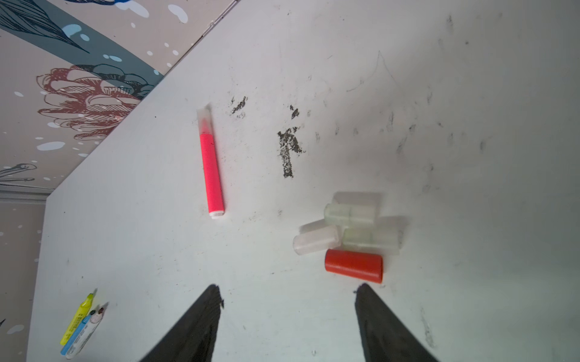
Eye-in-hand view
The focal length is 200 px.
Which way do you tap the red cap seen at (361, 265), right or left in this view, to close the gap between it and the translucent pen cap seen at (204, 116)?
left
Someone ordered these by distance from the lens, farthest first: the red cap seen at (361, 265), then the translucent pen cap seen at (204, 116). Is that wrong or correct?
wrong
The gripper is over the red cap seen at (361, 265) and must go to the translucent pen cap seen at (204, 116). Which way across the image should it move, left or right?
left
